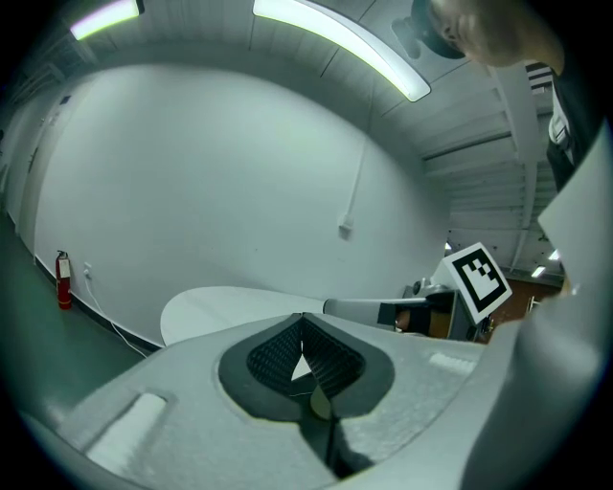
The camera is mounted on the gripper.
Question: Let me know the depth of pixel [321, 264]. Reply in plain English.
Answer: From where the picture was taken, pixel [321, 264] is about 37.3 inches away.

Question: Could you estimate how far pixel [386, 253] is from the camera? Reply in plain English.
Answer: From the viewpoint of this photo, pixel [386, 253] is 45.5 inches away.

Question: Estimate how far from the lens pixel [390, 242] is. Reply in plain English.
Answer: The z-distance from the camera to pixel [390, 242] is 45.9 inches.

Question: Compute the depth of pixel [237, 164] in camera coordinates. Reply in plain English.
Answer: The range from the camera to pixel [237, 164] is 28.5 inches.

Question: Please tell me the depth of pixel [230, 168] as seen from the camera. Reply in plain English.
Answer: Along the camera's viewing axis, pixel [230, 168] is 28.1 inches out.

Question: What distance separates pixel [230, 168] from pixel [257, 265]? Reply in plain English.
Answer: A straight line from pixel [230, 168] to pixel [257, 265] would be 22.8 inches long.

